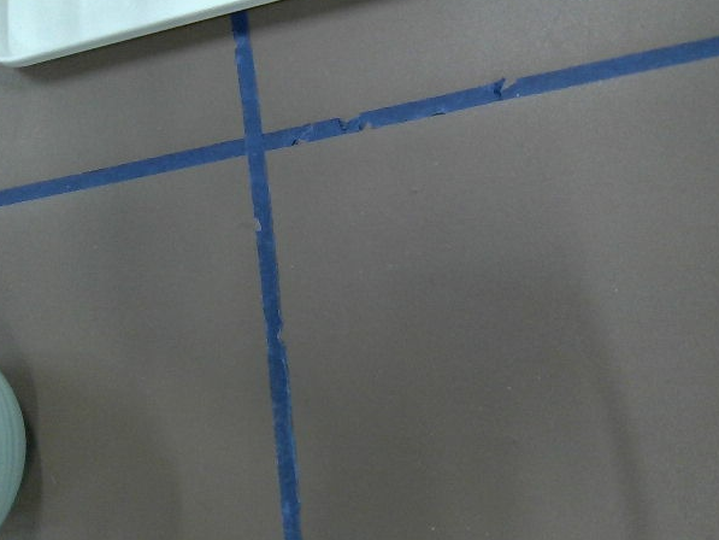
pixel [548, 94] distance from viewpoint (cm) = 27.5
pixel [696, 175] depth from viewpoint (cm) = 25.8
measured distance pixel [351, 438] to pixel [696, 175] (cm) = 20.3
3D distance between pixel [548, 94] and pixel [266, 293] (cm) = 17.2
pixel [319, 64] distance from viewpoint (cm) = 29.9
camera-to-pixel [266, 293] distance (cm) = 28.7
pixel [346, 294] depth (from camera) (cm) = 28.0
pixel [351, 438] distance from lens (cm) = 27.0
